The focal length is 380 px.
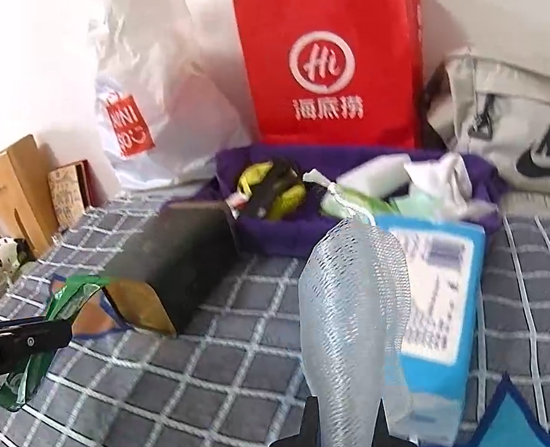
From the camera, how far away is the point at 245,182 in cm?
47.7

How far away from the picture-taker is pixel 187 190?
1.858 feet

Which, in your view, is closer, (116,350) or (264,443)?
(264,443)

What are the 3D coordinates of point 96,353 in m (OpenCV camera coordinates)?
(-0.170, 0.108, 0.310)

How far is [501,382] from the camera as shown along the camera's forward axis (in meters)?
0.20

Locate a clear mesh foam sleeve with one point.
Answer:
(350, 337)

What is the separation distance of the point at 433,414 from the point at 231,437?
129 mm

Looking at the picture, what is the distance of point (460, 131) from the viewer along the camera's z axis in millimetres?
449

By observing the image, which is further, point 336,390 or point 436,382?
point 436,382

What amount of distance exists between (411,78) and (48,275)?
53.4 centimetres

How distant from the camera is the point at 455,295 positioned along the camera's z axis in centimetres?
20.7

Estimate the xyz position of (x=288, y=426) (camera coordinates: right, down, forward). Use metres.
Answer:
(0.005, 0.126, 0.213)

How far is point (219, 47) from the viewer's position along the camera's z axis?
626mm

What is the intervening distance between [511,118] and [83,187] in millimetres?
932

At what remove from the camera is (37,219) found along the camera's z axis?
91.6 centimetres

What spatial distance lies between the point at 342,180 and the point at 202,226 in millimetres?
172

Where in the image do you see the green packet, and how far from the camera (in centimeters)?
[28,374], 18.5 centimeters

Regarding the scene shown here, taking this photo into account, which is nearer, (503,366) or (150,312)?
(503,366)

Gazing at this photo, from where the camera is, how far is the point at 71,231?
1.817 feet
